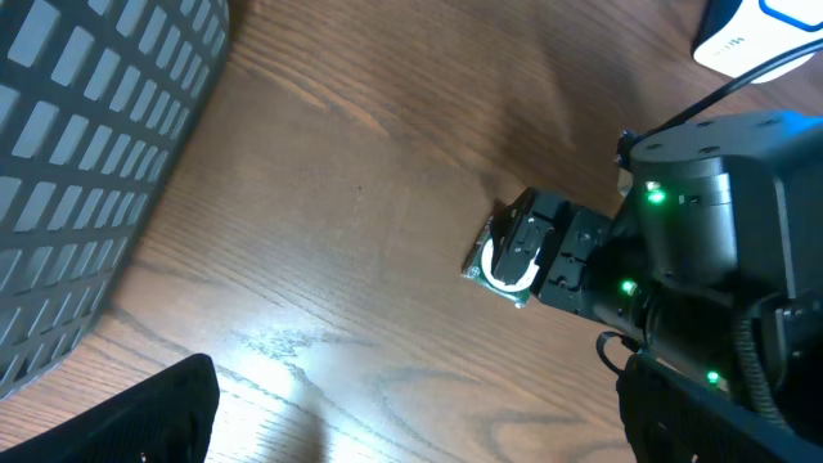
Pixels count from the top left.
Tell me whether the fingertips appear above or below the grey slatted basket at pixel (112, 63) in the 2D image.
below

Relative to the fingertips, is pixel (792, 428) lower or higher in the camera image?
lower

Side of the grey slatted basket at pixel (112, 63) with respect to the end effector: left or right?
left

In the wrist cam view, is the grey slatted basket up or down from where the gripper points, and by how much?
up: 57 millimetres

